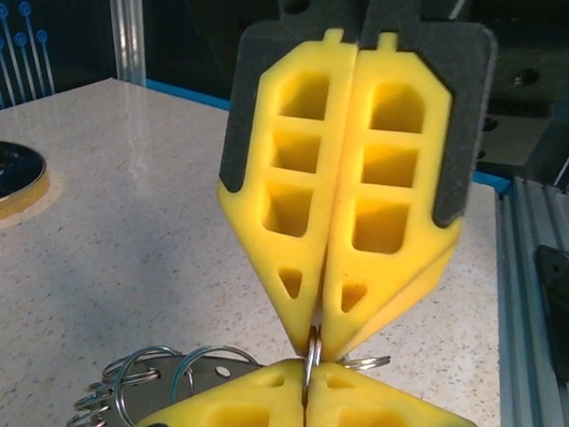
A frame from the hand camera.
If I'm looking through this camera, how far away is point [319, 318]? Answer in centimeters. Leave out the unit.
8.5
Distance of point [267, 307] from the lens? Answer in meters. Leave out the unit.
0.359
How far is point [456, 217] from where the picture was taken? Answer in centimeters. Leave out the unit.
7.7
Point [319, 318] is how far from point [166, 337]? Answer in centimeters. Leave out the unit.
26.6
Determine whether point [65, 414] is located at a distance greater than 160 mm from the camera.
yep
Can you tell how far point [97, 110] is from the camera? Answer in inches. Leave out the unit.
26.3
